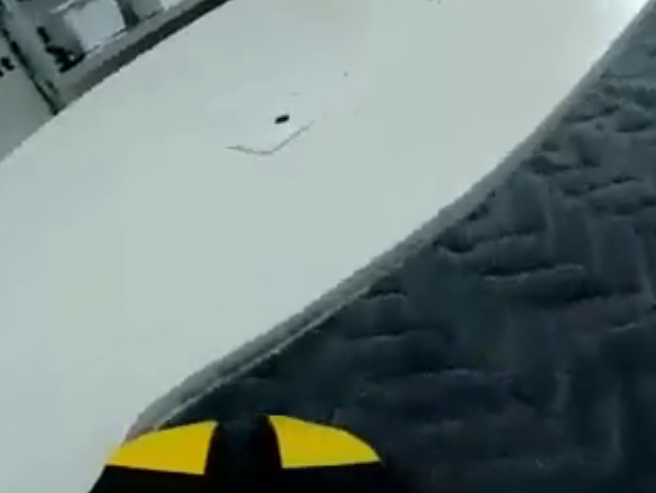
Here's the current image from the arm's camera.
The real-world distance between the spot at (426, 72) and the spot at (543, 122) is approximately one hundred six millimetres.
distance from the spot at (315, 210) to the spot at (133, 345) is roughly one hundred four millimetres
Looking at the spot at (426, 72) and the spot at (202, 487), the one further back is the spot at (426, 72).
